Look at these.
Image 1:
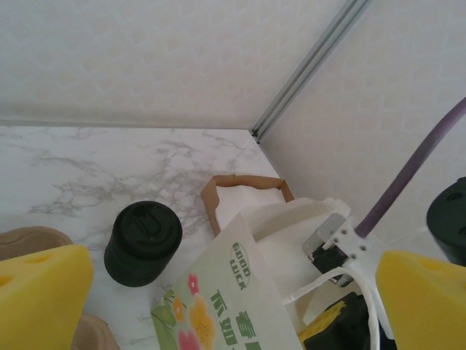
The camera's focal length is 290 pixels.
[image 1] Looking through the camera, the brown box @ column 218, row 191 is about 57 cm away.
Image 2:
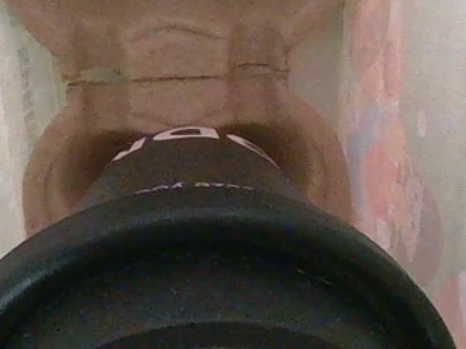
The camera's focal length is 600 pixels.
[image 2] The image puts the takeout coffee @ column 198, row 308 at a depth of 7 cm.
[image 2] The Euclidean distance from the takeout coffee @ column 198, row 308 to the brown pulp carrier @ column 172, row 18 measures 12 cm.
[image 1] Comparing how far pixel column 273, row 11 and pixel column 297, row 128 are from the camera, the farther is pixel column 297, row 128.
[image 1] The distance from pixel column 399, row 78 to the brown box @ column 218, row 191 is 45 cm.
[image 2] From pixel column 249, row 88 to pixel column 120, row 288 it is 11 cm.
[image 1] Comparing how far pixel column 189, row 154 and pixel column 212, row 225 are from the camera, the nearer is pixel column 212, row 225.
